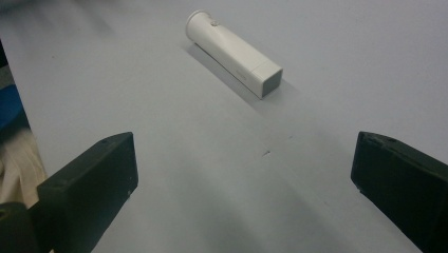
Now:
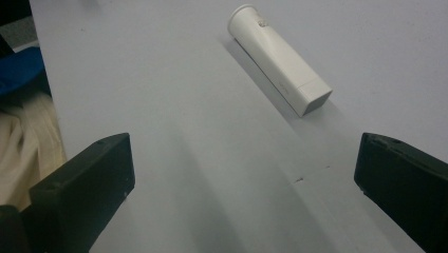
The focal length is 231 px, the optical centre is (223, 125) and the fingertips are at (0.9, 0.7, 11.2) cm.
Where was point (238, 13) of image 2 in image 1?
[192, 18]
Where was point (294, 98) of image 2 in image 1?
[251, 82]
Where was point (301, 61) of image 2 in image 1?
[252, 49]
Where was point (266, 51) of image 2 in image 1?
[221, 45]
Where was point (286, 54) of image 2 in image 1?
[238, 45]
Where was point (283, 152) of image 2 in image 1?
[249, 131]
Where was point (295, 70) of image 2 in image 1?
[247, 57]
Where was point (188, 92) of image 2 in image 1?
[157, 94]
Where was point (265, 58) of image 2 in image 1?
[221, 52]
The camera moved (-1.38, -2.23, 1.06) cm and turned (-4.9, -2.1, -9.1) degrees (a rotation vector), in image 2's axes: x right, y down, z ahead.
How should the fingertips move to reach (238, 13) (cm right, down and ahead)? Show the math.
Same point in image 1: (192, 18)
Lens distortion: small
Without the rotation = (192, 18) rotated by (4.9, 2.1, 9.1) degrees = (219, -10)
Shift in y = -10 - 13 = -23 px
Pixels from centre = -10 - 125 = -135 px
Depth = (focal length × move down - pixels from centre × move ahead) / shift = (231 × (-2.23) - (-135) × 1.06) / (-23) = (-515.13 - (-143.1)) / (-23) = -372.03 / (-23) = 16.2 cm
Right of the camera ≈ 1.0 cm
Down from the camera ≈ -8.0 cm
From the fingertips = (right, down, depth) - fingertips = (1.0, -8.0, 16.2) - (0.9, 0.7, 11.2) = (0.1, -8.7, 5.0) cm
Between the fingers? no
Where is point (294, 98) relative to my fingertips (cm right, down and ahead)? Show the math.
Same point in image 1: (251, 82)
Lens distortion: small
Without the rotation = (251, 82) rotated by (4.9, 2.1, 9.1) degrees = (268, 67)
Shift in y = 67 - 98 = -31 px
Pixels from centre = 67 - 125 = -58 px
Depth = (focal length × move down - pixels from centre × move ahead) / shift = (231 × (-2.23) - (-58) × 1.06) / (-31) = (-515.13 - (-61.48)) / (-31) = -453.65 / (-31) = 14.6 cm
Right of the camera = (x - centre x) × depth / focal length = (294 - 223) × 14.6 / 231 = 4.5 cm
Down from the camera = (y - centre y) × depth / focal length = (98 - 125) × 14.6 / 231 = -1.7 cm
From the fingertips = (right, down, depth) - fingertips = (4.5, -1.7, 14.6) - (0.9, 0.7, 11.2) = (3.6, -2.4, 3.4) cm
Between the fingers? no
